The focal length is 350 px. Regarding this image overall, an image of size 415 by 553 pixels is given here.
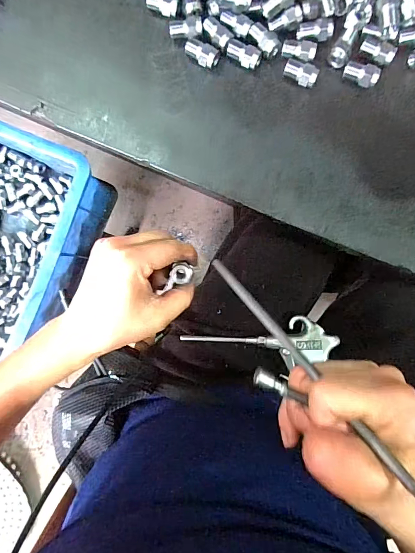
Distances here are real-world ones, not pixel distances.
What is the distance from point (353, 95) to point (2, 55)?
1.082 feet

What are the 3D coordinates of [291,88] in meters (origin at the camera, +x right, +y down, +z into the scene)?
(0.076, -0.169, 0.318)

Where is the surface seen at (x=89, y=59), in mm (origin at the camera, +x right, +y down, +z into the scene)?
(-111, -205, 334)

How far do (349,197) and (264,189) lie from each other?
0.075 meters

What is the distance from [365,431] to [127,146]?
0.292 meters

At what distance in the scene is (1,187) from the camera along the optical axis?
54.2cm

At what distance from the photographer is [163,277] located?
0.966 feet

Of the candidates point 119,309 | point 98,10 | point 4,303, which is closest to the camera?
point 119,309

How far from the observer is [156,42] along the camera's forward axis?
1.058 feet

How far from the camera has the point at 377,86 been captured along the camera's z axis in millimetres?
313

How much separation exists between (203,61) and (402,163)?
7.80 inches

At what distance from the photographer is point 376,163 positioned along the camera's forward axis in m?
0.316

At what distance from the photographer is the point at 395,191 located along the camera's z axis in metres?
0.312

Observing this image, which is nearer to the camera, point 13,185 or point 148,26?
point 148,26

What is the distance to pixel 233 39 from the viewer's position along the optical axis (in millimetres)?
306

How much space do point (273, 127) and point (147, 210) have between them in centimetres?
63.1

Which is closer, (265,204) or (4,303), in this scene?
(265,204)

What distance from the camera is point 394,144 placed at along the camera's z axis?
31.6cm

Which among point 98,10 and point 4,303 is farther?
point 4,303

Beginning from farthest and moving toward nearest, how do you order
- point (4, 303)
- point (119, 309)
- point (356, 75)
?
point (4, 303)
point (356, 75)
point (119, 309)

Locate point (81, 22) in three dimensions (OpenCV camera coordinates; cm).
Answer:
(-11.9, -24.0, 33.5)

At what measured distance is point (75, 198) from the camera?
41.3cm

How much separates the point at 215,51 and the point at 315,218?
17.0 cm
